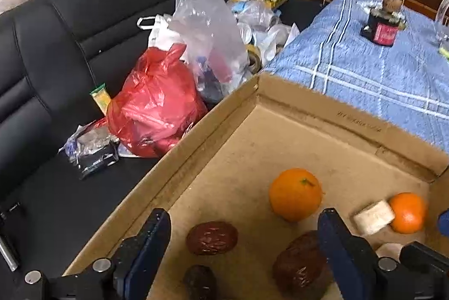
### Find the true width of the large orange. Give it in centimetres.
3.6 cm

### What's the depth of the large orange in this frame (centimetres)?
15.9 cm

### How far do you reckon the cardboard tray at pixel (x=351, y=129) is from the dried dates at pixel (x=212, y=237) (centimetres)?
15.3 cm

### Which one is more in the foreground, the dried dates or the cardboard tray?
the dried dates

